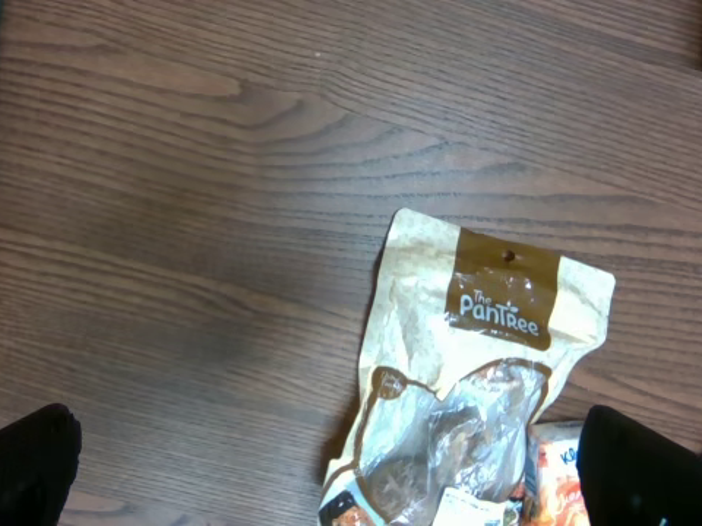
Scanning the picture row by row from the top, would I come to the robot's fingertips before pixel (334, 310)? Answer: no
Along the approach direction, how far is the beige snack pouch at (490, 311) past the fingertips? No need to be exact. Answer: 18 cm
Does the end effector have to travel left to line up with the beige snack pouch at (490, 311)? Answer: no
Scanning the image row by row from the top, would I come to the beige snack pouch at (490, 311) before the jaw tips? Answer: yes
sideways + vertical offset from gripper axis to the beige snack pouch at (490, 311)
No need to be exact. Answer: 10 cm to the right, then 8 cm down
